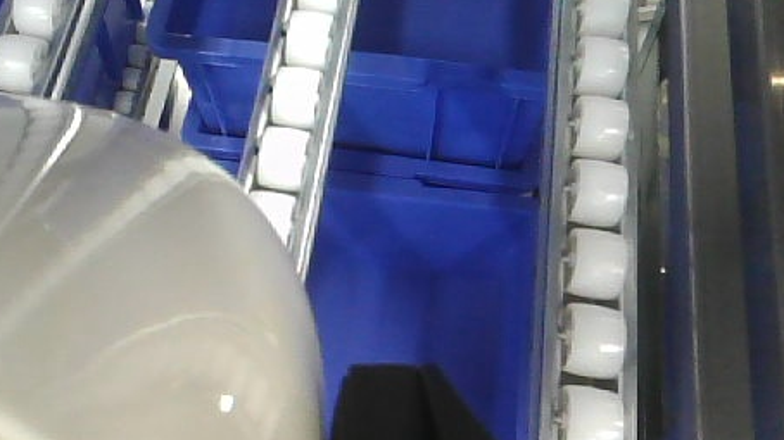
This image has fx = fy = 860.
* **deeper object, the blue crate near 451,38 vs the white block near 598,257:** The blue crate.
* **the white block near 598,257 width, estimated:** 25 mm.
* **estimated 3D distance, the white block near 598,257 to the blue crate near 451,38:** 482 mm.
